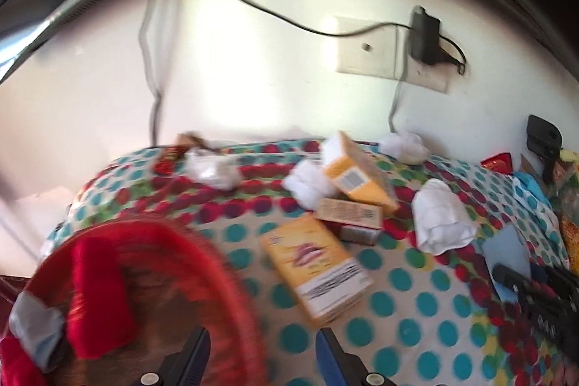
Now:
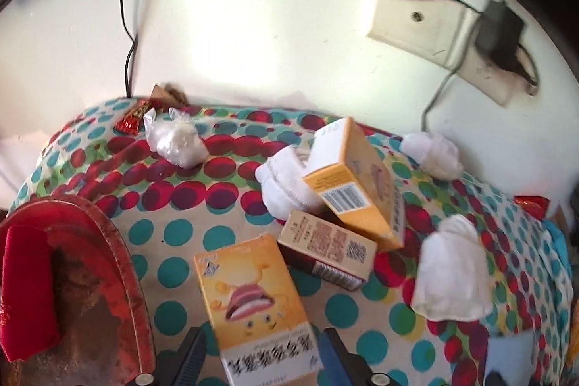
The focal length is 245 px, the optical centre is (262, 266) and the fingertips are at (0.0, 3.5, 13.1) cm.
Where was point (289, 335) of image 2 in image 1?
[342, 267]
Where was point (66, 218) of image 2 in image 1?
[132, 236]
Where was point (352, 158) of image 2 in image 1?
[350, 152]
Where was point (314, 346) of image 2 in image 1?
[362, 270]
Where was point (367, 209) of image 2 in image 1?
[368, 184]
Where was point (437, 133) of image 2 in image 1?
[403, 131]
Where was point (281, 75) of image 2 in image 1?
[280, 114]
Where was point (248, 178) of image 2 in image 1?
[277, 190]
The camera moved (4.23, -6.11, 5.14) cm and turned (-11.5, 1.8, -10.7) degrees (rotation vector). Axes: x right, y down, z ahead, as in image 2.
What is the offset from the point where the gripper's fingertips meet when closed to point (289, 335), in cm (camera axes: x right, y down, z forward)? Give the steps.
Match in image 1: (342, 267)
Lens distortion: small
Without the rotation = (342, 267) rotated by (11.5, -1.8, 10.7) degrees = (338, 232)
Disparity in y = 232 - 335 = -103 px
Pixels from centre = 232 - 266 = -34 px
Depth = (focal length * move down - pixels from centre * move ahead) / disparity = (245 * (-6.11) - (-34) * 5.14) / (-103) = (-1496.95 - (-174.76)) / (-103) = -1322.19 / (-103) = 12.8 cm
Right of the camera ≈ 1.5 cm
Down from the camera ≈ 3.8 cm
Offset = (right, down, depth) - fingertips = (1.5, 3.8, 12.8) - (0.0, 3.5, 13.1) = (1.5, 0.3, -0.3) cm
Is that point where the fingertips would close? yes
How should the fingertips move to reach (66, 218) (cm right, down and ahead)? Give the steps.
Match in image 1: (132, 236)
Lens distortion: too large to triangulate
Depth ≈ 17.7 cm
Right of the camera ≈ -18.9 cm
Down from the camera ≈ -4.6 cm
Offset = (right, down, depth) - fingertips = (-18.9, -4.6, 17.7) - (0.0, 3.5, 13.1) = (-18.9, -8.1, 4.6) cm
Is that point where the fingertips would close? no
